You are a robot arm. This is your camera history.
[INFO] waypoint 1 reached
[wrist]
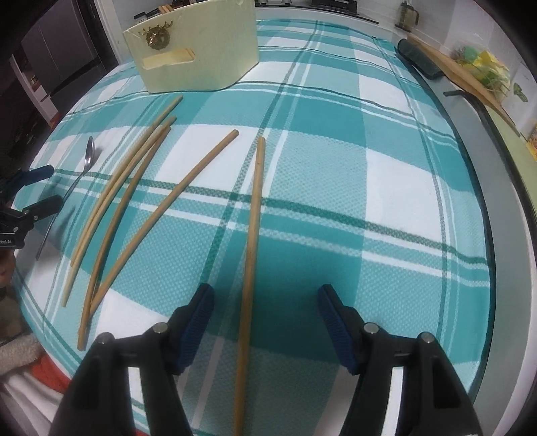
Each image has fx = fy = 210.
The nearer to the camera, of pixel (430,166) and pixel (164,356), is pixel (164,356).
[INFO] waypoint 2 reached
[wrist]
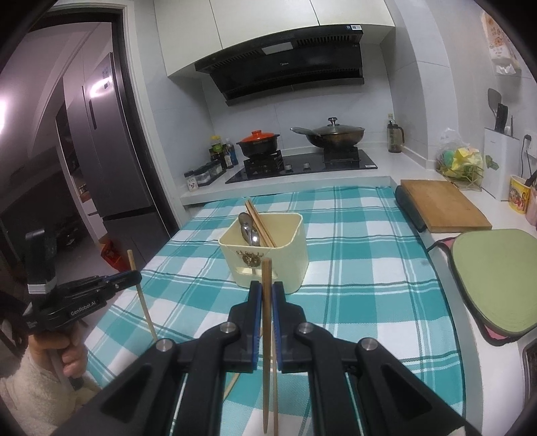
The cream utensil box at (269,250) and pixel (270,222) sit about 13.2 centimetres from each other.
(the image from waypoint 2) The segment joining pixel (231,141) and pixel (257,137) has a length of 43.2 centimetres.
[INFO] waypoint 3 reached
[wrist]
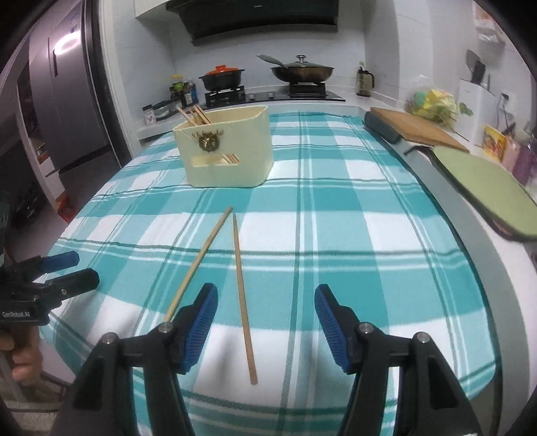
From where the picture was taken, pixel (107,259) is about 26.7 centimetres away.
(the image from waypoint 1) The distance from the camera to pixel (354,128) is 17.0 centimetres.
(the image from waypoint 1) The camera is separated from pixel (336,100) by 19.0 centimetres.
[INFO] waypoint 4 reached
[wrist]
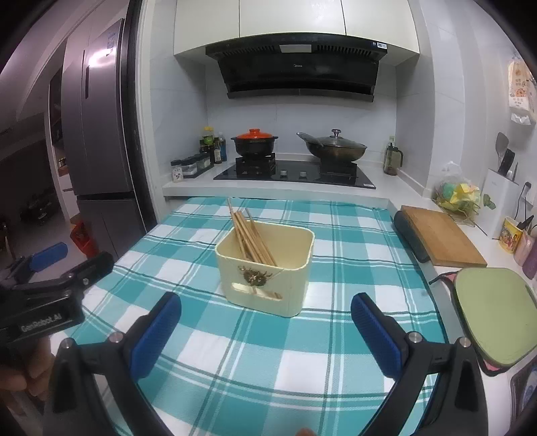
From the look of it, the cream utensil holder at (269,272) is 31.2 centimetres from the camera.
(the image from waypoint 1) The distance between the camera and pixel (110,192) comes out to 15.2 centimetres.
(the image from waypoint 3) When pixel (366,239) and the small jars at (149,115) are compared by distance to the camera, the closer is pixel (366,239).
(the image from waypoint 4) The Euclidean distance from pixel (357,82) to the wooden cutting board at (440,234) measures 90.7 centimetres.
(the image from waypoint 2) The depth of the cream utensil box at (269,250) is 36.3 centimetres.
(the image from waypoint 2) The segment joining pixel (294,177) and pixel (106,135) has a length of 115.4 centimetres.
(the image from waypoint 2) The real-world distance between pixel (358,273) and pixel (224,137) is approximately 132.8 centimetres.
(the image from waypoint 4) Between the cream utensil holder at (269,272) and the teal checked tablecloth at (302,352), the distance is 15.0 centimetres.
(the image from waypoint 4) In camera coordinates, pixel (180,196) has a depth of 90.8 centimetres.
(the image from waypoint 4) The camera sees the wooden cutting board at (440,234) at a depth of 42.6 centimetres.
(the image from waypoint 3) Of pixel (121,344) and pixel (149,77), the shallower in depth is pixel (121,344).
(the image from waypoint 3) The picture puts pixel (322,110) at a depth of 68.0 centimetres.
